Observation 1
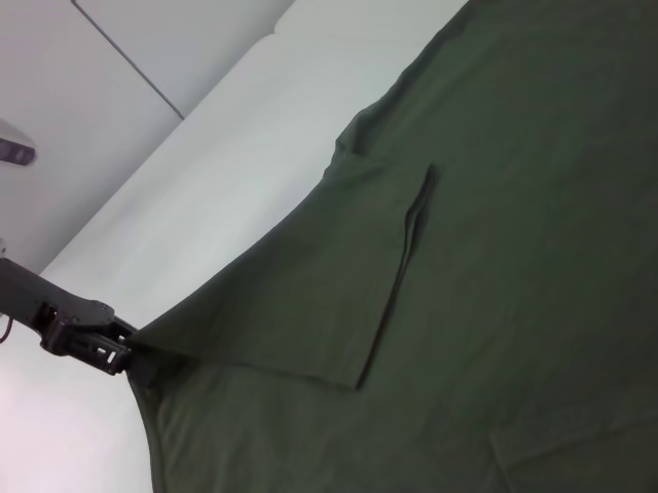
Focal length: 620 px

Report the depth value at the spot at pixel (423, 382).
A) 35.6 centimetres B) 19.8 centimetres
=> A
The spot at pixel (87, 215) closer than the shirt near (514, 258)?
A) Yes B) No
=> B
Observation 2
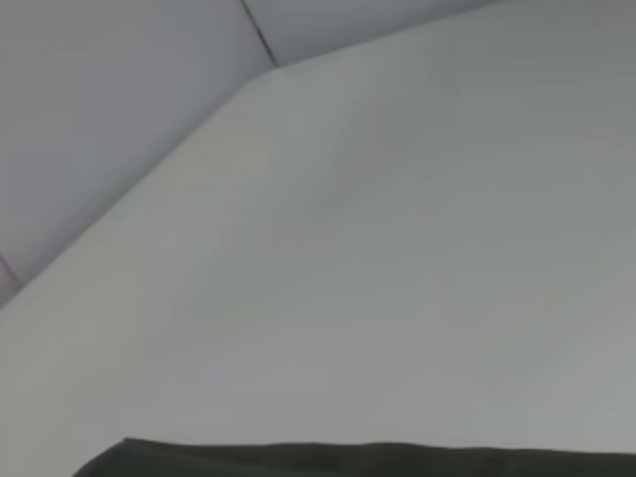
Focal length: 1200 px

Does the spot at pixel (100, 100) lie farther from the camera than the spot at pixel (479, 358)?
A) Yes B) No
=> A
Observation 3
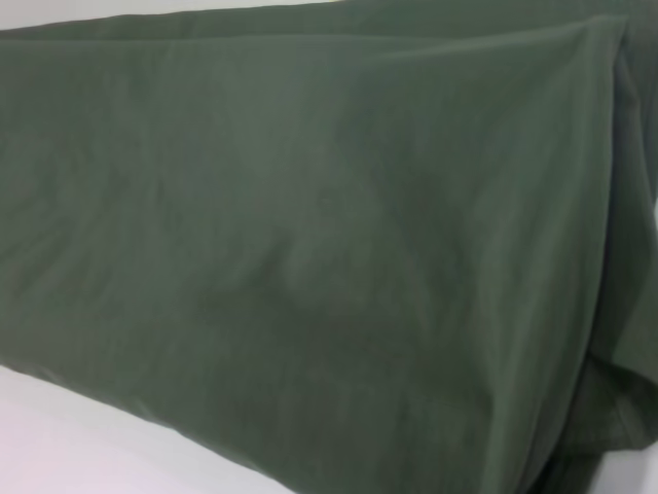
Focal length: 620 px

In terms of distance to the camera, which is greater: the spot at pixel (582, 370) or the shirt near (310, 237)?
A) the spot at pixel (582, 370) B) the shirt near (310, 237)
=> B
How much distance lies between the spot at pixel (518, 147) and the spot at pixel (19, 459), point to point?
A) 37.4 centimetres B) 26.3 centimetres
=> B
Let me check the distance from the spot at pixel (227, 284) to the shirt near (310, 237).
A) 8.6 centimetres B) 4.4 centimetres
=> B
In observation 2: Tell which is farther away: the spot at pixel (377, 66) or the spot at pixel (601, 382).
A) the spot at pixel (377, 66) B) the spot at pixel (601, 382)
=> A
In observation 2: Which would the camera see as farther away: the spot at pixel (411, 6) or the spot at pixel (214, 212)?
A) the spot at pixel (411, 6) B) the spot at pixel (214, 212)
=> A
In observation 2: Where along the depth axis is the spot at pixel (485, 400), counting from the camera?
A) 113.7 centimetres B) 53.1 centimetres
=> B
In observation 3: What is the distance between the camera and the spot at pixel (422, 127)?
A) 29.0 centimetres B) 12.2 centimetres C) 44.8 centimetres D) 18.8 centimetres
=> A
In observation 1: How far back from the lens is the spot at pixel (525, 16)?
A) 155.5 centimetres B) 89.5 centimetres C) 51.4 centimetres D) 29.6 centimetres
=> C
